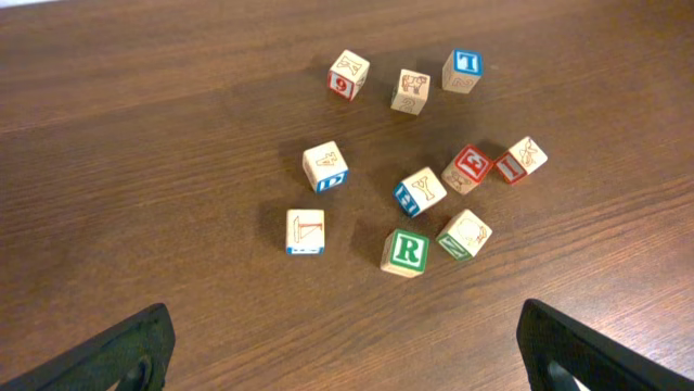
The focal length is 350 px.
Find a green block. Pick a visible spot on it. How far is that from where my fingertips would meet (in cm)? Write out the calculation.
Where the fingertips would meet: at (344, 321), depth ≈ 9.5 cm
Green block: at (457, 250), depth ≈ 30.9 cm
Ahead = object depth − fingertip depth = 30.9 − 9.5 = 21.4 cm
Right of the fingertips ≈ 9.6 cm
Down from the fingertips ≈ 1.3 cm
Straight-line distance = √(ahead² + right² + down²) = √(21.4² + 9.6² + 1.3²) = 23.5 cm
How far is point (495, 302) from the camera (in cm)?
31.4
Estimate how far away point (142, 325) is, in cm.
8.1
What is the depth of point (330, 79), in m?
0.36
